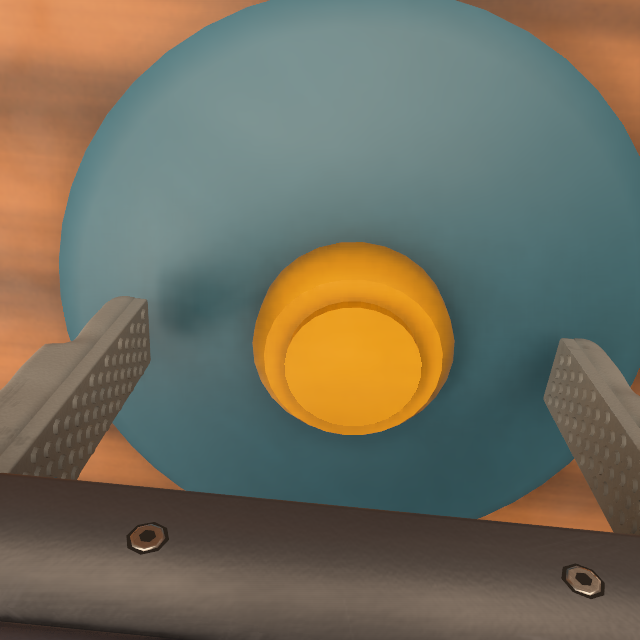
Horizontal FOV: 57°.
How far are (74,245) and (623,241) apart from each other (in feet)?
0.502

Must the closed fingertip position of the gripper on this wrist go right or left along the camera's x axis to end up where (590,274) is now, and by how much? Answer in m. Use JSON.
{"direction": "right", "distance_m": 0.067}

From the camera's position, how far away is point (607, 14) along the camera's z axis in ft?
0.505

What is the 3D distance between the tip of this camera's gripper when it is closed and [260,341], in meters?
0.025

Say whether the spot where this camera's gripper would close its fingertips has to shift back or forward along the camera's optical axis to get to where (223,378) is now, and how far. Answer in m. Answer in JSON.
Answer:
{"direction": "forward", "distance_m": 0.021}

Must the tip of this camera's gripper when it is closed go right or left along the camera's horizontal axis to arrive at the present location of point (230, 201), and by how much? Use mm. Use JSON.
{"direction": "left", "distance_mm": 32}

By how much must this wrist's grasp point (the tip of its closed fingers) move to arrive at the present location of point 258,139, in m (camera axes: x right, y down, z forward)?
(-0.024, -0.055, -0.011)

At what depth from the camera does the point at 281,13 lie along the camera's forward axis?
14.3 cm

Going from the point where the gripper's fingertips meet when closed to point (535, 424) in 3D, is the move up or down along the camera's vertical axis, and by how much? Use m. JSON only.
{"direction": "down", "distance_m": 0.025}

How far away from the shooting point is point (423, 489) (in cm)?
20.0

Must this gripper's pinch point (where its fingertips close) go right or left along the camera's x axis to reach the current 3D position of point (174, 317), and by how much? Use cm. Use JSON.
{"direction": "left", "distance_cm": 5.1}

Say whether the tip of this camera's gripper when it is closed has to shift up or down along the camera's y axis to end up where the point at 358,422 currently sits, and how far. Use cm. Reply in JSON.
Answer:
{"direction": "down", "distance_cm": 2.0}

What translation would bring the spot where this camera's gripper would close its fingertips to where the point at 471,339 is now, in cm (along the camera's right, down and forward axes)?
(3.7, -0.2, 1.1)

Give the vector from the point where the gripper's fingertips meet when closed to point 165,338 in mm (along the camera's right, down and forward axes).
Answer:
(-55, -3, 16)

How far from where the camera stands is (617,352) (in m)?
0.174

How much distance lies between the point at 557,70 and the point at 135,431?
162mm

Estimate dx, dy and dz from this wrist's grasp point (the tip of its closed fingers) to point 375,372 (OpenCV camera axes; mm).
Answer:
(6, 6, -8)

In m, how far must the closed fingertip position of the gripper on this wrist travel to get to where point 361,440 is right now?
0.043

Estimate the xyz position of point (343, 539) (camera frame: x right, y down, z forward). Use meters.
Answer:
(0.003, 0.026, 0.071)

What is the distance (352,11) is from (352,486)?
143mm
